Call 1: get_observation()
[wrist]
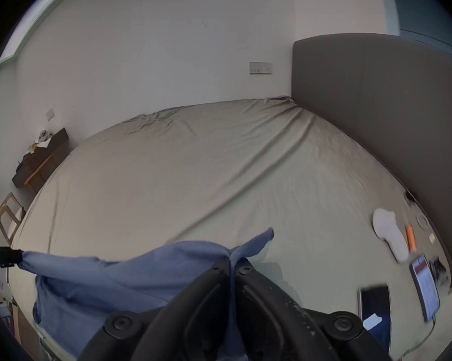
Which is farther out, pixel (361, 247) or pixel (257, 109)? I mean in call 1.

pixel (257, 109)

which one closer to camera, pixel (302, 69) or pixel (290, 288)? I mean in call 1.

pixel (290, 288)

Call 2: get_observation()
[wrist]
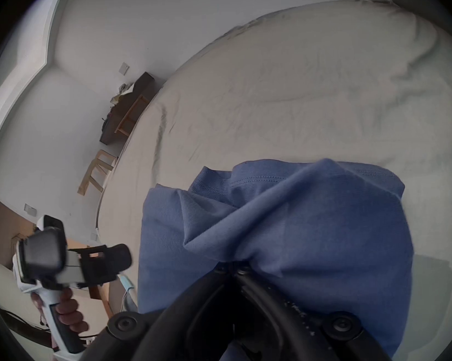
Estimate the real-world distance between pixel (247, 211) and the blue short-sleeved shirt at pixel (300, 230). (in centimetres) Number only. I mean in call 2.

3.6

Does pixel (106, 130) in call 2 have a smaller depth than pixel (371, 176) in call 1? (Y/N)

N

